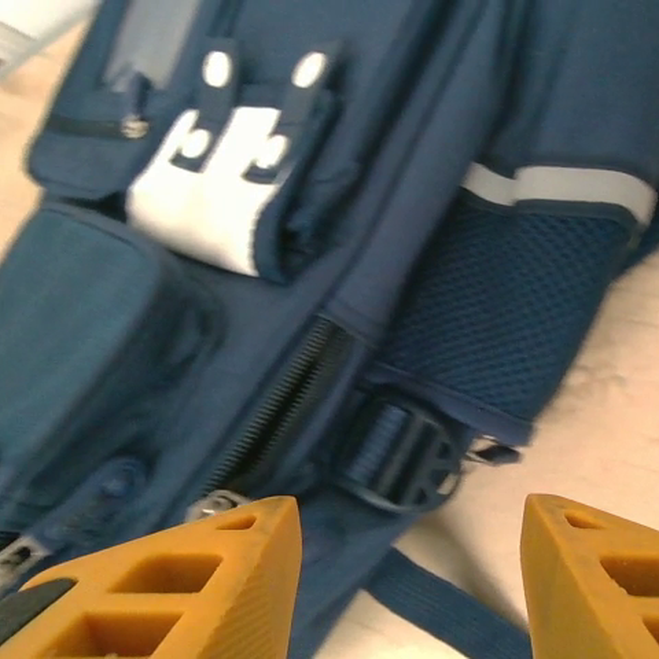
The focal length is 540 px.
Q: how far from the black buckle at pixel column 409, row 461 are the gripper tips right now
A: 1.7 inches B: 2.7 inches C: 4.2 inches D: 1.0 inches
A: B
